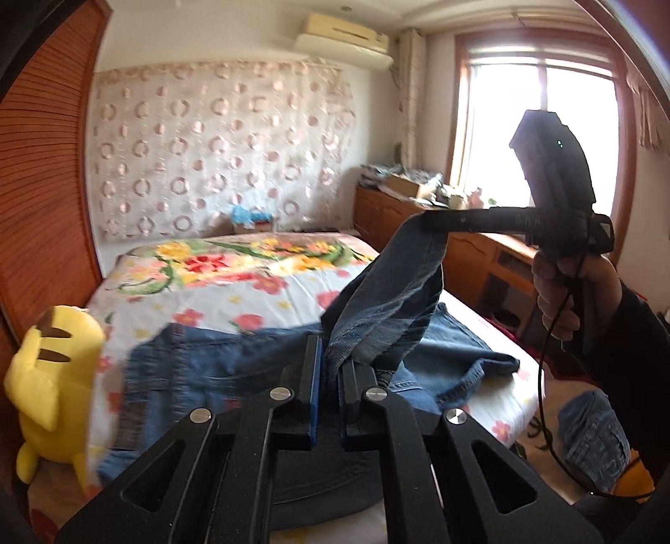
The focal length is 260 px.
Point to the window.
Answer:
(492, 139)

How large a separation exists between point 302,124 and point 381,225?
1.04 meters

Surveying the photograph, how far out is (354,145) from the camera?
204.3 centimetres

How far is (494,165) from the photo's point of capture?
1.48 meters

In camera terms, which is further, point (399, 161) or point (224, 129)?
point (399, 161)

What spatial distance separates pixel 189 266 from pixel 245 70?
5.030ft

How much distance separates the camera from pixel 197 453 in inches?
1.97

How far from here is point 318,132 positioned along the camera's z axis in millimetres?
1853

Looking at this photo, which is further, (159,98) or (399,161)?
(399,161)

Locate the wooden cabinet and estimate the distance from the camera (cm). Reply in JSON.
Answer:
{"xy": [395, 215], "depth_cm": 187.6}

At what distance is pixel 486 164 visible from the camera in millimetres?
1551

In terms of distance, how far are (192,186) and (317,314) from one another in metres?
1.77

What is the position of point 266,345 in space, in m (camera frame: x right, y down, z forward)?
(-0.071, 0.072, 0.288)

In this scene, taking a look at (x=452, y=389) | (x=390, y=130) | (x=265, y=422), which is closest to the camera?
(x=265, y=422)

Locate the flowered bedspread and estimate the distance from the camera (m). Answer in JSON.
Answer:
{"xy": [251, 293], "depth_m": 0.445}

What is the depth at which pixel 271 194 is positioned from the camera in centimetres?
196.8

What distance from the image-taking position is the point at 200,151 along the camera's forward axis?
1566 millimetres

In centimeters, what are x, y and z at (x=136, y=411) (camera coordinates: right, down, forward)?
(-20.2, 13.5, 19.3)

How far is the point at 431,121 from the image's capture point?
1.76m

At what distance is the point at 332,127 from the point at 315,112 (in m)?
0.19
